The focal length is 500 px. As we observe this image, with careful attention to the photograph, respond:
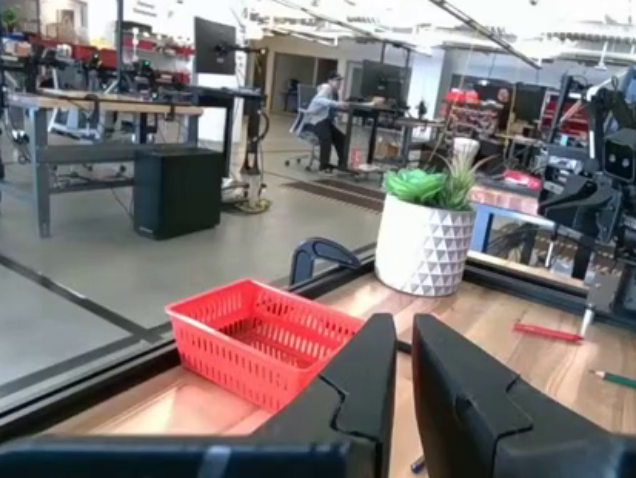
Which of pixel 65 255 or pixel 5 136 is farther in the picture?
pixel 5 136

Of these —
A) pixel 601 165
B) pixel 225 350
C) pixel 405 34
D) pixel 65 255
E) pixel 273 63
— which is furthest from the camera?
pixel 273 63

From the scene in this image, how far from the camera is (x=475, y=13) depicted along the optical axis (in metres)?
4.17

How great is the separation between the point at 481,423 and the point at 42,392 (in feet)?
1.32

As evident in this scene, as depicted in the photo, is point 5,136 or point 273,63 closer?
point 5,136

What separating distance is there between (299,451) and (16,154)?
13.612ft

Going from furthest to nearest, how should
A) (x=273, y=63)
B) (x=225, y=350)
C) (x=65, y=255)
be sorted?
(x=273, y=63) > (x=65, y=255) > (x=225, y=350)

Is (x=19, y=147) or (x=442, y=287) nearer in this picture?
(x=442, y=287)

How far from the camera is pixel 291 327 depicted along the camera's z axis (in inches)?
19.42

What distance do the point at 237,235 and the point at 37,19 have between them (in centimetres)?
205.3

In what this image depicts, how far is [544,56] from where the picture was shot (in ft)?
13.98

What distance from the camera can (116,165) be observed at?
3.85 m

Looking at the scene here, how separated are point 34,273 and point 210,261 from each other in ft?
2.95

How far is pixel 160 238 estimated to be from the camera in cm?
335.4

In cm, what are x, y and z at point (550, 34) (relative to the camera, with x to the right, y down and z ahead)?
(199.5, -175.3, 414.0)

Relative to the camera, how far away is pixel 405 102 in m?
4.69

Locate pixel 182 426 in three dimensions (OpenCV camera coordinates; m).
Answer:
(-0.101, 0.140, 0.379)

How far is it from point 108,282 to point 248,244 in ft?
3.36

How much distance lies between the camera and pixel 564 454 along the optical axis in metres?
0.04

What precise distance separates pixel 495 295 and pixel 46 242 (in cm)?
300.7

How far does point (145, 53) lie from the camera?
3.95 metres

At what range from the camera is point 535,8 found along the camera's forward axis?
13.267 feet

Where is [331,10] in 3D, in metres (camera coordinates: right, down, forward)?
(0.130, -2.013, 4.447)
